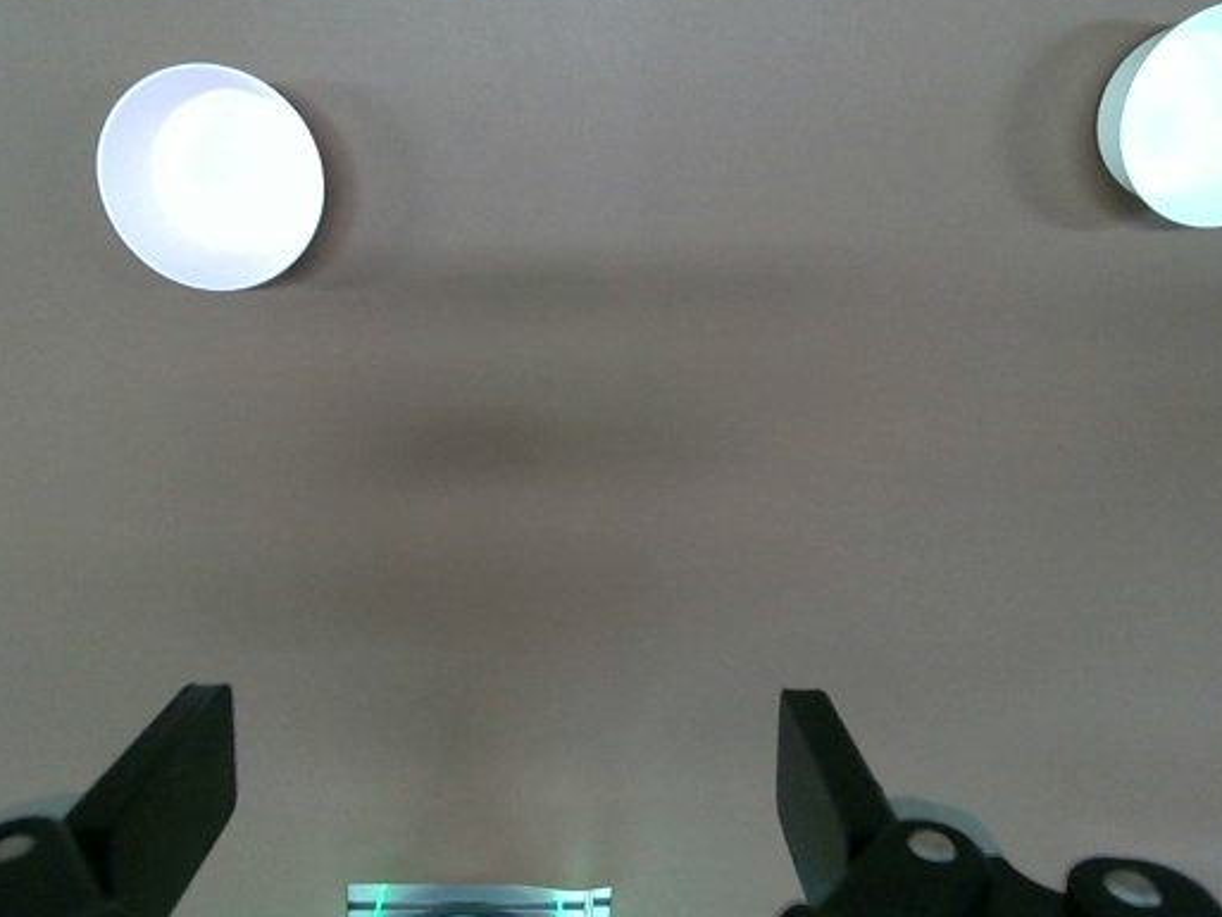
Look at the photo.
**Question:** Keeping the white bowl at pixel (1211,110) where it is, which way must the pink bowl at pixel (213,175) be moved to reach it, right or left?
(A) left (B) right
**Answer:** (B)

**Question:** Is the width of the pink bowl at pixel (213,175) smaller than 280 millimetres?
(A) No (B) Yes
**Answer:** (B)

